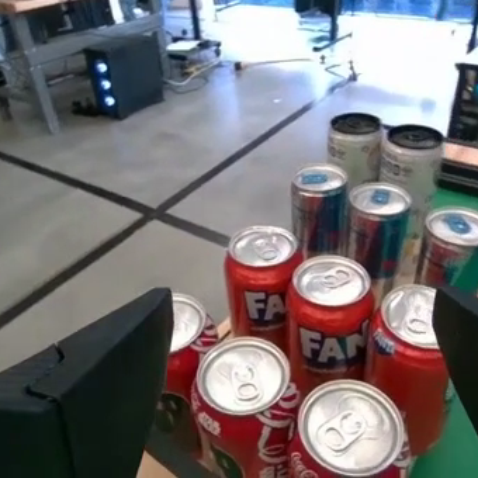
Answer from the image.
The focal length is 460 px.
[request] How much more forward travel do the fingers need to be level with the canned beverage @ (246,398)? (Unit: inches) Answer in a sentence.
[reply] Measured along the approach axis, the fingertips are short of the canned beverage @ (246,398) by 4.1 in.
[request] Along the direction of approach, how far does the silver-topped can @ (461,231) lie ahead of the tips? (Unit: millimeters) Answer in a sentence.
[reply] Ignoring sideways offset, the silver-topped can @ (461,231) is ahead of the fingertips along the tool axis by 233 mm.
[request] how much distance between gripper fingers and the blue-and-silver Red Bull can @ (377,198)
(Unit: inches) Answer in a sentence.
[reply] The gap between the jaw tips and the blue-and-silver Red Bull can @ (377,198) is about 11.9 in.
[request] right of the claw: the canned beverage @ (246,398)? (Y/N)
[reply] N
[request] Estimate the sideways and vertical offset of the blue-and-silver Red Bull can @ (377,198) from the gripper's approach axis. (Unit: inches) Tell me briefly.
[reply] Move 3.5 in to the right and 2.2 in down.
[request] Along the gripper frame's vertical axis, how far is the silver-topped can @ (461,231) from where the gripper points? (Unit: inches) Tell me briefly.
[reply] You'd move 2.6 in down.
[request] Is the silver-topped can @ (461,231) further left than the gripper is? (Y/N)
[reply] N
